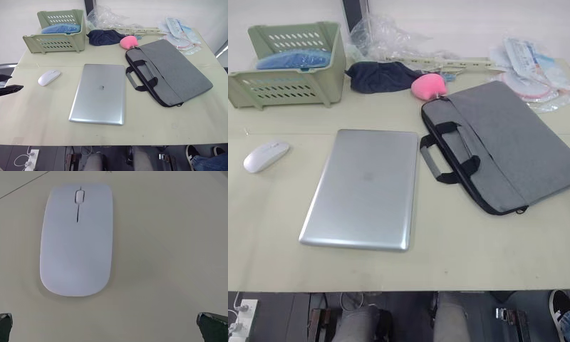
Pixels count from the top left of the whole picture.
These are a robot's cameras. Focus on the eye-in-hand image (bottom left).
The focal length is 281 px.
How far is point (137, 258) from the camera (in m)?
0.240
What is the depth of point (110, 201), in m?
0.269
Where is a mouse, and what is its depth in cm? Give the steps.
Pixel: (77, 238)
Endpoints: (40, 240), (113, 240)
Apparent size = 113 - 40 = 73 px
True size ≈ 6.8 cm
Depth = focal length * true size / apparent size = 281 * 6.8 / 73 = 26.2 cm
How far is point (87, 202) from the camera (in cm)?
27.5
